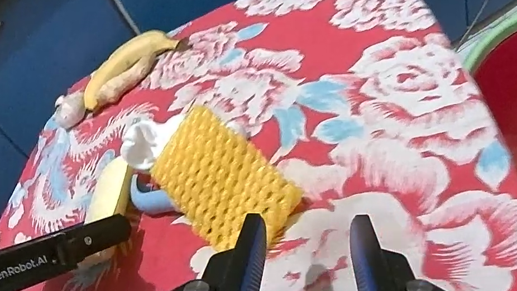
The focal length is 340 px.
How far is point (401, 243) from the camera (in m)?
0.15
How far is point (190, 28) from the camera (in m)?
0.44
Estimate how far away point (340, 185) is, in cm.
18.9
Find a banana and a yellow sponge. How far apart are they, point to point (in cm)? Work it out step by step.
Banana: pixel (152, 42), depth ≈ 39.8 cm
Yellow sponge: pixel (217, 179), depth ≈ 18.4 cm
Gap across the image ≈ 21.0 cm
Depth gap = 39.8 - 18.4 = 21.4 cm
Straight-line distance = √(gap across the image² + depth gap²) = √(21.0² + 21.4²) = 30.0 cm
